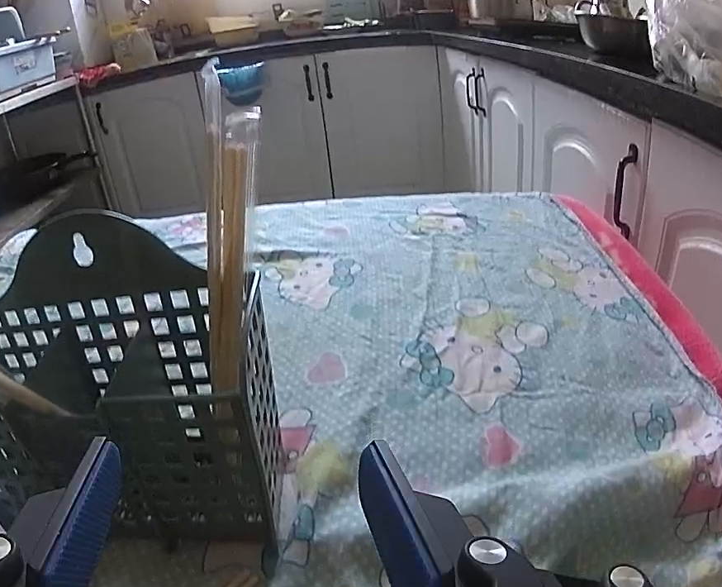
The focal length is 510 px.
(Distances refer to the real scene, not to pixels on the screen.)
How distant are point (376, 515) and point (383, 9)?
217.8cm

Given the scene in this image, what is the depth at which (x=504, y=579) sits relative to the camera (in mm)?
70

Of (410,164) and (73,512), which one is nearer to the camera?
(73,512)

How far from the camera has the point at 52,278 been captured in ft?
0.74

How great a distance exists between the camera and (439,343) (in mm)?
378

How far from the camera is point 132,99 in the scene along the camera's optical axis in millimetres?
1566

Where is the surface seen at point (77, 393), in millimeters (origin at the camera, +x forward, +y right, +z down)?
(232, -147, 52)

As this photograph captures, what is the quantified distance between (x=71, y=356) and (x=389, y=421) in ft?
0.63

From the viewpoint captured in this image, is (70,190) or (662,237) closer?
(662,237)

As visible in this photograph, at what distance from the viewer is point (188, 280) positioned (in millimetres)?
236

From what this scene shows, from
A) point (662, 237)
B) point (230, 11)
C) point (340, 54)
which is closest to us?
point (662, 237)

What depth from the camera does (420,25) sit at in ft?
5.77

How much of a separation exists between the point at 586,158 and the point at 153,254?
0.69 meters

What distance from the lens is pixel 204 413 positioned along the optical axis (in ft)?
0.61

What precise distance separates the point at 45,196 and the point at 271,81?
83.5 cm

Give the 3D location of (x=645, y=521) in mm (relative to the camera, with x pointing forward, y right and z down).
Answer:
(221, 160, 113)

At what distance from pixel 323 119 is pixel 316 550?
1.61 m

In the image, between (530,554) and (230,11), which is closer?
(530,554)

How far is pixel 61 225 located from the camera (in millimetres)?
216

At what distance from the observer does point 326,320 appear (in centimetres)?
41.1

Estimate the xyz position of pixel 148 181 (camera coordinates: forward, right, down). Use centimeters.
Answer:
(172.8, -76.9, -42.7)

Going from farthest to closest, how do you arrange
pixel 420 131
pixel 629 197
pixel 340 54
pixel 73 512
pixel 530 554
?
1. pixel 420 131
2. pixel 340 54
3. pixel 629 197
4. pixel 530 554
5. pixel 73 512

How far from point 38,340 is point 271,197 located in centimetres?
161.5
